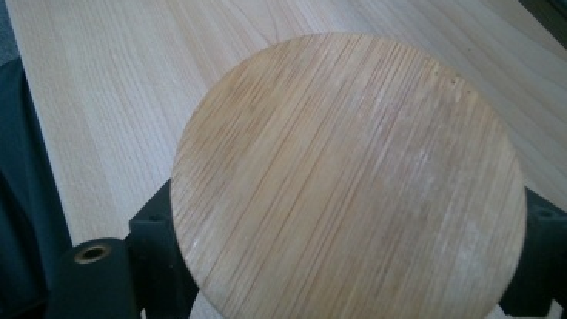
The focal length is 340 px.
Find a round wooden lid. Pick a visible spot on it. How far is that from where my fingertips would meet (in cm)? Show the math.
Where the fingertips would meet: at (327, 172), depth ≈ 11.2 cm
Round wooden lid: at (348, 188), depth ≈ 6.0 cm
Forward = object depth - fingertip depth = 6.0 - 11.2 = -5.2 cm
Right of the fingertips ≈ 0.0 cm
Down from the fingertips ≈ 0.0 cm
Total distance = sqrt(forward^2 + right^2 + down^2) = sqrt((-5.2)^2 + 0.0^2 + 0.0^2) = 5.2 cm
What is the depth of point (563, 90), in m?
0.17
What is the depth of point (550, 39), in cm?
17.6
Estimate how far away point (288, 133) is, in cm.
6.5
